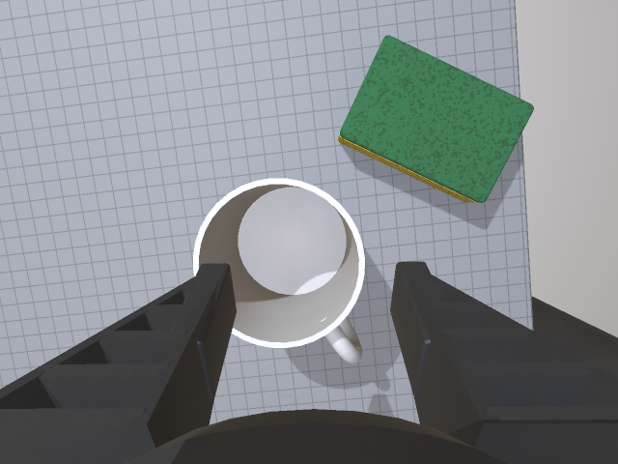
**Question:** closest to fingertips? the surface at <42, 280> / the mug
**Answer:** the mug

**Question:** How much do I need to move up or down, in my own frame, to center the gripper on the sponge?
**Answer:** 0.5 inches up

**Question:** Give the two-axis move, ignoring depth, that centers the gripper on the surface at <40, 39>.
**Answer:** 7.9 inches left; 2.3 inches up

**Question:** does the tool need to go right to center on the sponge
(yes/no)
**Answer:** yes

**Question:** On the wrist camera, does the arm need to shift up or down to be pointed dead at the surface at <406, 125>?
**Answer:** up

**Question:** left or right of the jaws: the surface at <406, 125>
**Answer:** right

